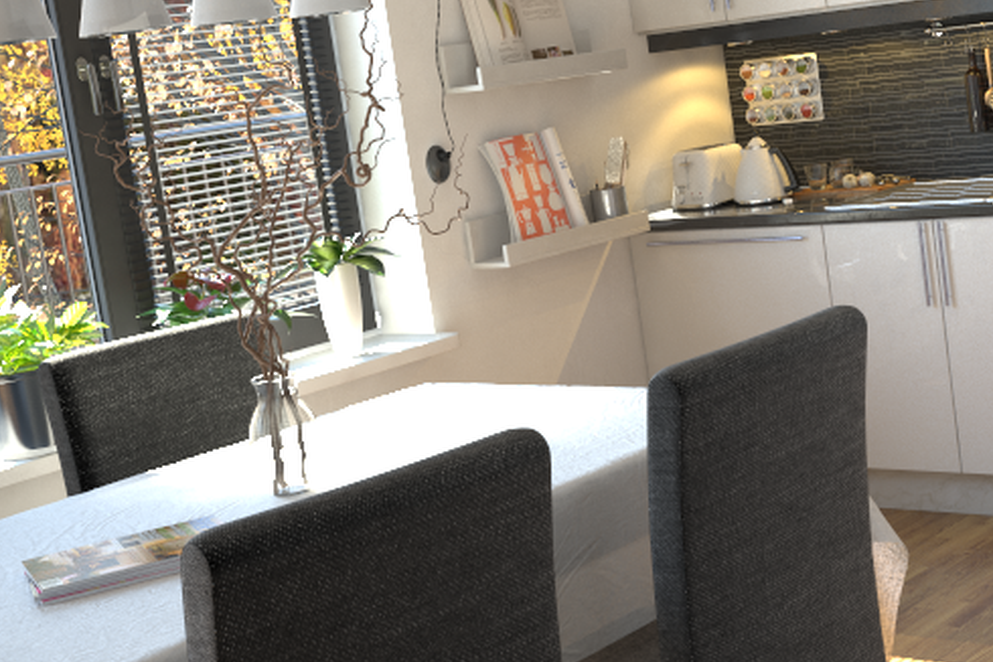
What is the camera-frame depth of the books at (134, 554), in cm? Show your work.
Edges: (25, 569), (223, 520)
Actual size across the view ≈ 28.3 cm
Apparent size = √((223 − 25)² + (569 − 520)²) = 204 px
Focal length ≈ 1800 px
Depth = focal length × actual size ÷ apparent size = 1800 × 28.3 ÷ 204 = 249.7 cm
